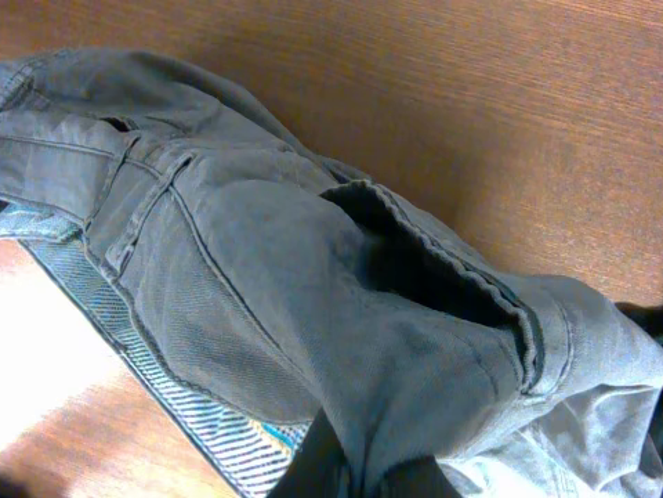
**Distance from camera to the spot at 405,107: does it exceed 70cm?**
No.

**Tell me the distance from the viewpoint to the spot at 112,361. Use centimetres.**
45.3cm.

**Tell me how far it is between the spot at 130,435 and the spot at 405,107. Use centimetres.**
41.0cm.

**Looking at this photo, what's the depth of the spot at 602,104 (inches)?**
14.0in.

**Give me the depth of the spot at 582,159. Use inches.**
14.2in.

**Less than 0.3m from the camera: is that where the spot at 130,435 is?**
No.

